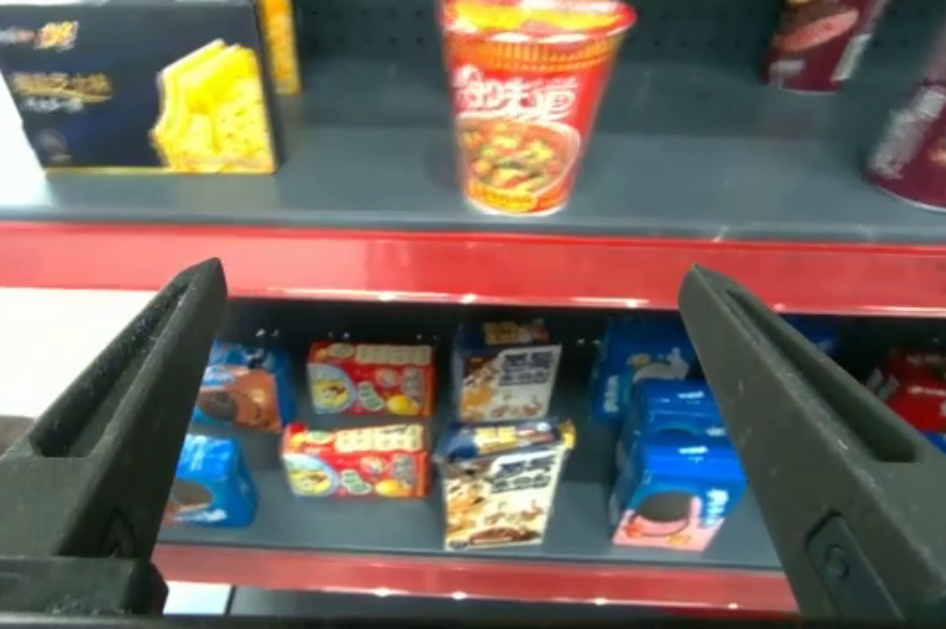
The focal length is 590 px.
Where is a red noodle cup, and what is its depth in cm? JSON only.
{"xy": [821, 40], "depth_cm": 42.9}
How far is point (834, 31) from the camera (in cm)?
42.4
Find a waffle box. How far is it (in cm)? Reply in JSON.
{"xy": [133, 65], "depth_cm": 31.6}
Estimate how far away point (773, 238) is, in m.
0.31
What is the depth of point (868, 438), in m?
0.08
